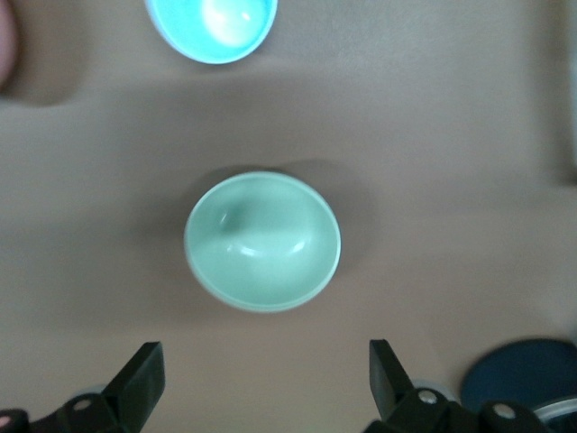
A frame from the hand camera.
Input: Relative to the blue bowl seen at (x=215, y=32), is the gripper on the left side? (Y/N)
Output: N.
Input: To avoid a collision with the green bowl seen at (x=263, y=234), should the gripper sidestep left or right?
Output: Right.
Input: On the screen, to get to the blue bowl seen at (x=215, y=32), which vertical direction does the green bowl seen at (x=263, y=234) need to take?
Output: Up.
